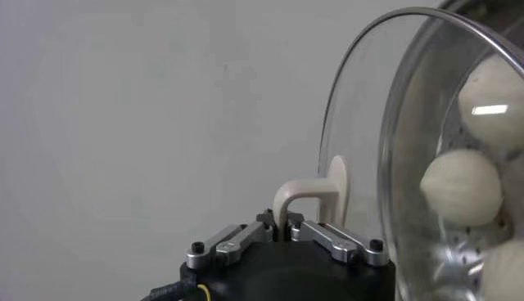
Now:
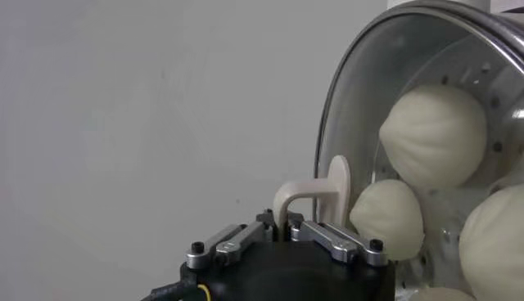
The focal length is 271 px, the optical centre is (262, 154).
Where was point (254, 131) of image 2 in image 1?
[310, 117]
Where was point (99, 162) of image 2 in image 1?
[170, 146]
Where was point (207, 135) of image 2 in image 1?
[266, 121]
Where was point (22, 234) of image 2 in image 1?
[105, 209]
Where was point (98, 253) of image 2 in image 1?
[167, 229]
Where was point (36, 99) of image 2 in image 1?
[119, 90]
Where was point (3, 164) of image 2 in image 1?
[92, 148]
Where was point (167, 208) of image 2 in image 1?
[229, 189]
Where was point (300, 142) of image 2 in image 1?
[356, 127]
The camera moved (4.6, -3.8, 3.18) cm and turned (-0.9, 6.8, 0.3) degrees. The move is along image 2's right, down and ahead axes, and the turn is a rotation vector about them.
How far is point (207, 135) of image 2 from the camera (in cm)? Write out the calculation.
Same point in image 1: (266, 121)
Lens distortion: small
Corrected for the turn = (266, 121) rotated by (0.9, -6.8, -0.3) degrees = (234, 117)
Disparity in x = 234 - 207 = 27 px
Pixels from centre = 234 - 262 = -28 px
Depth = (focal length * move right - pixels from centre * move ahead) / disparity = (271 * 4.6 - (-28) * 3.18) / 27 = (1246.6 - (-89.04)) / 27 = 1335.64 / 27 = 49.5 cm
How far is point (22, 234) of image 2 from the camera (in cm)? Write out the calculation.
Same point in image 1: (105, 209)
Lens distortion: small
Corrected for the turn = (105, 209) rotated by (0.9, -6.8, -0.3) degrees = (60, 210)
Disparity in x = 60 - 22 = 38 px
Pixels from centre = 60 - 262 = -202 px
Depth = (focal length * move right - pixels from centre * move ahead) / disparity = (271 * 4.6 - (-202) * 3.18) / 38 = (1246.6 - (-642.36)) / 38 = 1888.96 / 38 = 49.7 cm
